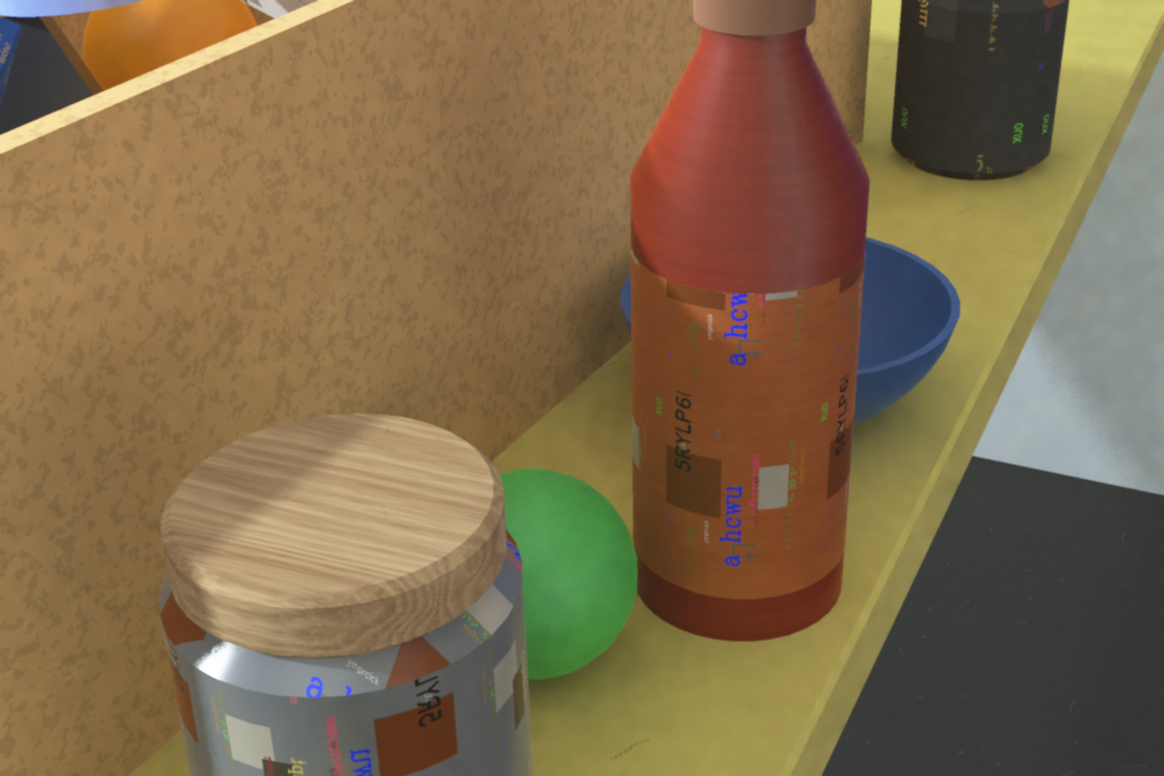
the spot at pixel (149, 307) distance from lens (centimetres) = 38.9
the spot at pixel (633, 221) distance from lens (centimetres) = 42.8
the bottle @ (746, 332) distance from lens (centimetres) = 41.6
the spot at pixel (830, 52) distance from lens (centimetres) = 72.9
